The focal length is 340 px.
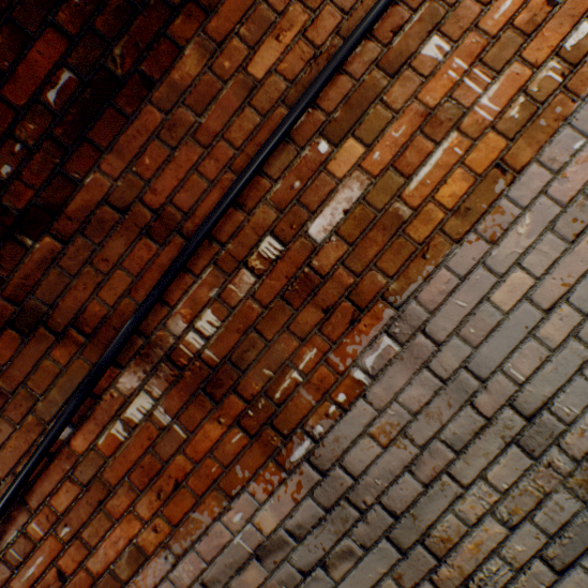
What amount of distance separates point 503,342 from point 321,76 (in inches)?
43.8

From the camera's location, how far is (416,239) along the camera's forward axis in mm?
1193

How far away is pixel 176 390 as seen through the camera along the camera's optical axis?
1364mm

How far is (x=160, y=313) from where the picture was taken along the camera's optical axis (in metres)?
1.36

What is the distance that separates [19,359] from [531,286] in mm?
1936

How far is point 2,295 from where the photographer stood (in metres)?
1.38

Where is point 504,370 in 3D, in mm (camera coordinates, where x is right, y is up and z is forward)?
(713, -255, 1125)

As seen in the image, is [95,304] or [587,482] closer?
[587,482]

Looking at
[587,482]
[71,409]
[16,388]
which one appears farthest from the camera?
[16,388]

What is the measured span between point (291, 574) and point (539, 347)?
118 cm

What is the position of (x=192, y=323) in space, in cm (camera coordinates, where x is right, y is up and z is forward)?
(-39, -11, 135)

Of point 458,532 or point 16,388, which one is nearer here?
point 458,532

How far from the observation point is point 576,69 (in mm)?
1092

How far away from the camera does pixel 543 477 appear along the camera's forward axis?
109 cm

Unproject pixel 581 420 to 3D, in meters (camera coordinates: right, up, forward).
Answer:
(0.93, -0.41, 1.07)

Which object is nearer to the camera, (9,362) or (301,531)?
(301,531)

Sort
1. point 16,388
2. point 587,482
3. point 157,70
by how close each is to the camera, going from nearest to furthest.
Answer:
point 587,482 → point 157,70 → point 16,388

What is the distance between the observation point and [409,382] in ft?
3.91

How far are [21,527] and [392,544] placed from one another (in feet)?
4.85

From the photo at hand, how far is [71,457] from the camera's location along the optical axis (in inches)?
56.7

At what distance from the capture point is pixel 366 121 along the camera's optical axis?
1220 mm

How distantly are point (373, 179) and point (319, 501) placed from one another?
1.18 meters

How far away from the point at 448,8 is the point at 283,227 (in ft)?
3.19
